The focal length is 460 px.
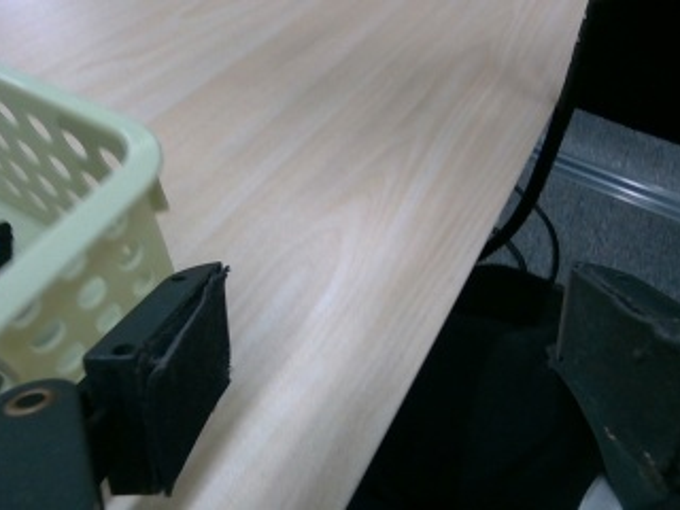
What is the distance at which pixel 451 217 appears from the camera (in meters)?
0.222

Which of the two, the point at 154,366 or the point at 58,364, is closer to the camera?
the point at 154,366

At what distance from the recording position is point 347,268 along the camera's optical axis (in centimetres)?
20.2

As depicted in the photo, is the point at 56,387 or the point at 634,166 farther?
the point at 634,166

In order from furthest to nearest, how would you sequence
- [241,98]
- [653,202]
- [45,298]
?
[653,202] → [241,98] → [45,298]

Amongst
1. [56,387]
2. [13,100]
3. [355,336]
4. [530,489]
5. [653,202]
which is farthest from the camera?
[653,202]

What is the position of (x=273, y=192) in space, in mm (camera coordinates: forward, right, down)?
(225, -32, -31)

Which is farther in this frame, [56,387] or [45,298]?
[45,298]

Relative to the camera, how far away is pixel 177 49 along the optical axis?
0.299 m

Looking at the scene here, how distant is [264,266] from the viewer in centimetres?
20.1

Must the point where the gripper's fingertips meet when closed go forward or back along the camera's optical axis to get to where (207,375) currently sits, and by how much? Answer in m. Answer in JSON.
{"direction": "back", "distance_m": 0.025}

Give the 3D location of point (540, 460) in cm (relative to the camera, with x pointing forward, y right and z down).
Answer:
(24.0, 10.7, 10.9)

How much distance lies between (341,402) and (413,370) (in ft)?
0.100

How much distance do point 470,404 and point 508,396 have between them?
0.076 ft

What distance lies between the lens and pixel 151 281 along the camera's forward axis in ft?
0.505

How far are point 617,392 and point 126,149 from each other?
0.127 meters

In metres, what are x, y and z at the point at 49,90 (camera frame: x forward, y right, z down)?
(0.135, -0.084, -0.048)

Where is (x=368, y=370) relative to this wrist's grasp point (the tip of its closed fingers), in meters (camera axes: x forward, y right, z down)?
(0.064, -0.003, 0.038)

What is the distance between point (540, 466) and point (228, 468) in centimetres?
17.0

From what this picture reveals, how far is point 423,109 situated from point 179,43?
0.167 m

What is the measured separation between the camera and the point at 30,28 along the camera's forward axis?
306 mm

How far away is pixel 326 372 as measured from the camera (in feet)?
0.573

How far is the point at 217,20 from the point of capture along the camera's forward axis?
32.6 centimetres

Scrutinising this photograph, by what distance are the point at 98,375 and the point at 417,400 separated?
0.239 m

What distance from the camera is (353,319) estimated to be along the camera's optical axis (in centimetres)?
18.8

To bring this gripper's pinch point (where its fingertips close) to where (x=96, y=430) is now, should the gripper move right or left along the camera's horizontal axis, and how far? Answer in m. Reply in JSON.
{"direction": "left", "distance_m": 0.047}

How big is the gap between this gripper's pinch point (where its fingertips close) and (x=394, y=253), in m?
0.097
